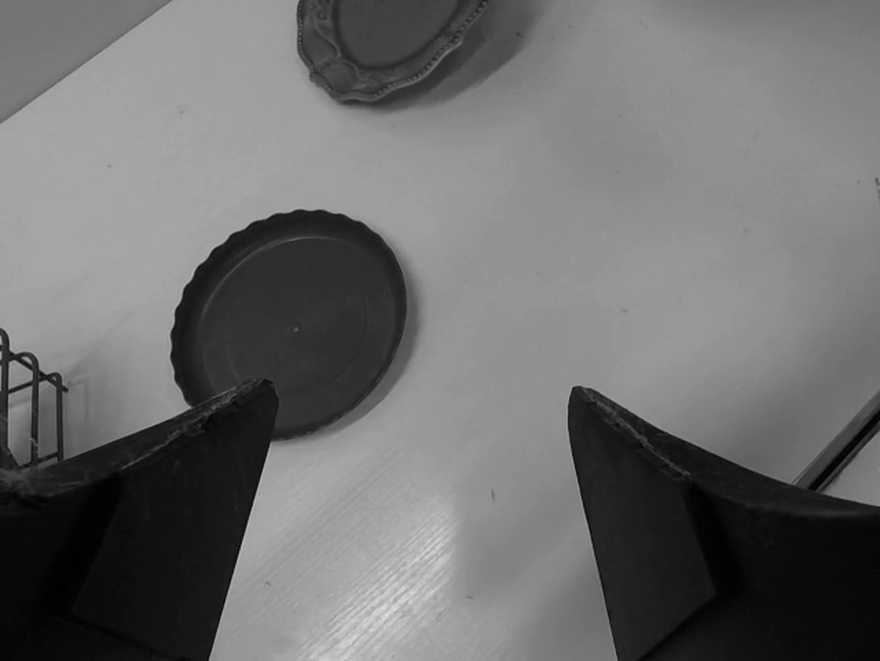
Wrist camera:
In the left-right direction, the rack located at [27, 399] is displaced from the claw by 12.1 inches left.
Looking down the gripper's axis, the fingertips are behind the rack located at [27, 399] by 5.3 inches.
